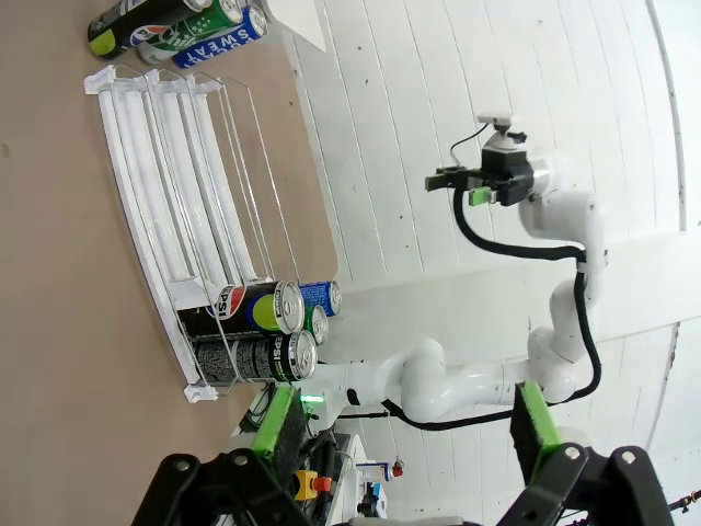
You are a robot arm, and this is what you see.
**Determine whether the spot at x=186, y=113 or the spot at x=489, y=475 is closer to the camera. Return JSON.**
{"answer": "spot at x=186, y=113"}

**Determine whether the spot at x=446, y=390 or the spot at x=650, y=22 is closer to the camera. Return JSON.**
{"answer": "spot at x=446, y=390"}

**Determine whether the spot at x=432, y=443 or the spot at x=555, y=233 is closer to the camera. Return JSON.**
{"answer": "spot at x=555, y=233"}

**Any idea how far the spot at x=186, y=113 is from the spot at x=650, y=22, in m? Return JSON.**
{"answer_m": 2.17}

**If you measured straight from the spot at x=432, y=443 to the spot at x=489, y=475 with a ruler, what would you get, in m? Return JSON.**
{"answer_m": 0.48}

